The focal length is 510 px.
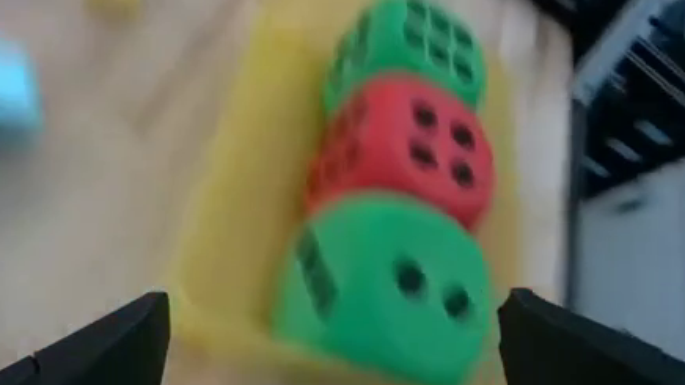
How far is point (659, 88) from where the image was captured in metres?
0.657

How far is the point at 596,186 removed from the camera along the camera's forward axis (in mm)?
780

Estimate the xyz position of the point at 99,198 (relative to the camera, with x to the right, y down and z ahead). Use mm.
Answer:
(-125, 3, 249)

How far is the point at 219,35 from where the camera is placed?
342 mm

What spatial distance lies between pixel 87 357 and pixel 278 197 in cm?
23.9

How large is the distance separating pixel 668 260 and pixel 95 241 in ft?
8.510

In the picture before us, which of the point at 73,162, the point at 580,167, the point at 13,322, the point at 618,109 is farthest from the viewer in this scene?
the point at 618,109

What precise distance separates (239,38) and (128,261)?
0.180 m

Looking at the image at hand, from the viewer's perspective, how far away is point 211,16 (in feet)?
1.134

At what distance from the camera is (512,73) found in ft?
1.724

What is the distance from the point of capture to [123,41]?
0.980 feet

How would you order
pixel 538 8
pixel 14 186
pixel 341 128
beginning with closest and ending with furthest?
pixel 14 186
pixel 341 128
pixel 538 8

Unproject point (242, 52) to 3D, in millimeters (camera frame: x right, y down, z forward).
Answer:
(-68, -95, 346)

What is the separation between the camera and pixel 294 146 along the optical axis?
33.1 centimetres

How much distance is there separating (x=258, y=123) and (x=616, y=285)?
207.9cm

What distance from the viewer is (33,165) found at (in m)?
0.238

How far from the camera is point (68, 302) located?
220mm

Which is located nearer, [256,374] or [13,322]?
[13,322]

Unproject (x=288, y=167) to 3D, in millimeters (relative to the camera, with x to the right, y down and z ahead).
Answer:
(-35, -16, 321)

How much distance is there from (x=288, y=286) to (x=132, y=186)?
9.9 centimetres

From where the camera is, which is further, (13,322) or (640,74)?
(640,74)

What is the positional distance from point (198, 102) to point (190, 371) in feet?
0.526
